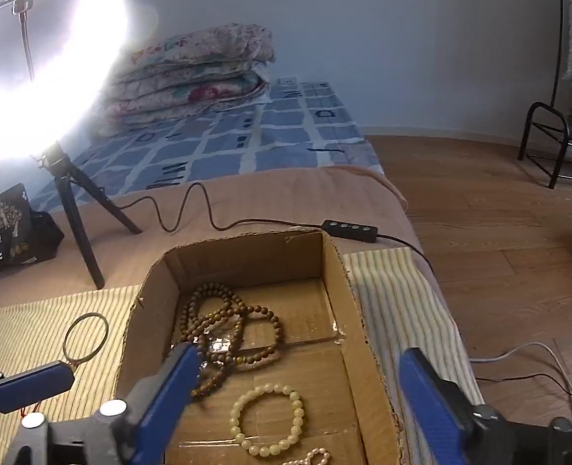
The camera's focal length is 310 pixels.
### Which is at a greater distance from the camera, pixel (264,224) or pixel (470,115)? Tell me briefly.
My answer is pixel (470,115).

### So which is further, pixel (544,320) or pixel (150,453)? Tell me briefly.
Pixel (544,320) is the more distant one.

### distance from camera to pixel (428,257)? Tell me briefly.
Looks like 79.6 cm.

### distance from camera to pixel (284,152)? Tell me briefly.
Looks like 64.1 cm.

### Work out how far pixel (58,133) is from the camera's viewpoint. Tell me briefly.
Roughly 29.0 cm from the viewpoint.

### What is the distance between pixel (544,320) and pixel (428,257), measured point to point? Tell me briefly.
Best guess: 39.2 cm.

